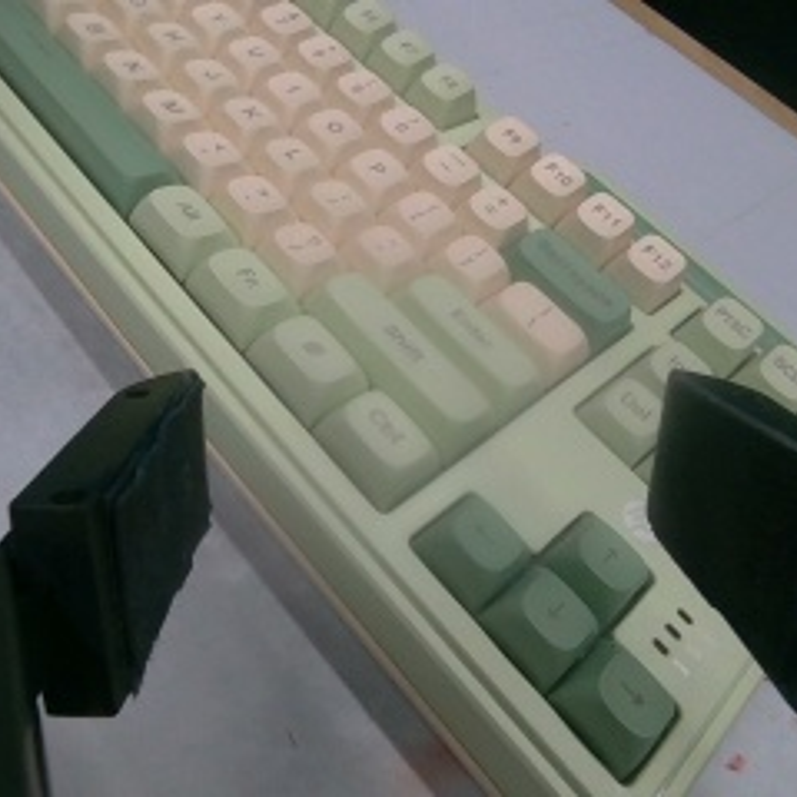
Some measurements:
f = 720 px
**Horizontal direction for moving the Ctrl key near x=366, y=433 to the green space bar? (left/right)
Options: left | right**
left

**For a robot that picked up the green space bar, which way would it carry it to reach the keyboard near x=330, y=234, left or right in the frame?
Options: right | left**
right

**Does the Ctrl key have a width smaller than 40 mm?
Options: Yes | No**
Yes

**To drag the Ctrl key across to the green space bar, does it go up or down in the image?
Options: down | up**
up

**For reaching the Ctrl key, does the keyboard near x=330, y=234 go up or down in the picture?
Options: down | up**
down

